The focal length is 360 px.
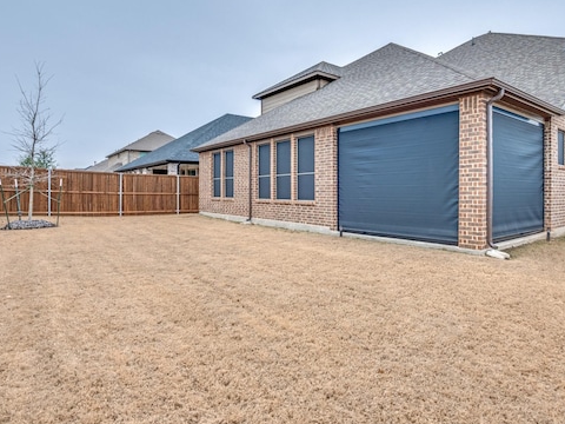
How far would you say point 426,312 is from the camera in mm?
3724

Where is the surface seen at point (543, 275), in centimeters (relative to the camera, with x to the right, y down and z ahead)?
(401, 97, 520)

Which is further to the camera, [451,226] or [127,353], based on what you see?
[451,226]

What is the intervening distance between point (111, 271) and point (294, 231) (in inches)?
238

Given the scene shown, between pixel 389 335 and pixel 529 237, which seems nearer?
pixel 389 335

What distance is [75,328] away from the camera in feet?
11.6

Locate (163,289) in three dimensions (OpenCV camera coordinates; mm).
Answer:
(-1532, 999, 4813)

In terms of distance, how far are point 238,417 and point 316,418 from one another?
1.45ft

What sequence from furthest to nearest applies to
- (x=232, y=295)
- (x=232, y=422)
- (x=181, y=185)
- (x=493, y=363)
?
1. (x=181, y=185)
2. (x=232, y=295)
3. (x=493, y=363)
4. (x=232, y=422)

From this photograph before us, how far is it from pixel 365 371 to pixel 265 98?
1809cm

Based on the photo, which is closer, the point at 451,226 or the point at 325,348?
the point at 325,348

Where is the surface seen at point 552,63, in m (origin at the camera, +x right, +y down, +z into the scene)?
(8.57, -4.73, 10.68)

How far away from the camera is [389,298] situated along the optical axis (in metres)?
4.22

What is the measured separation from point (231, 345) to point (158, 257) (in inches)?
176

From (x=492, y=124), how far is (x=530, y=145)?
2.06 meters

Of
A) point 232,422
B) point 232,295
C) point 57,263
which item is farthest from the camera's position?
point 57,263

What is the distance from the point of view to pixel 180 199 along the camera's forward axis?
780 inches

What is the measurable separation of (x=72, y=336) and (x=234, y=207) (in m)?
11.6

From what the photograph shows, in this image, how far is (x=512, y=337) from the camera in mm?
3065

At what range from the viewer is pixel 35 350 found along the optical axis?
10.1ft

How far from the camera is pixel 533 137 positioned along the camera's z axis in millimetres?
8229

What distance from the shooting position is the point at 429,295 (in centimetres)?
432

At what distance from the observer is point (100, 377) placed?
2598mm
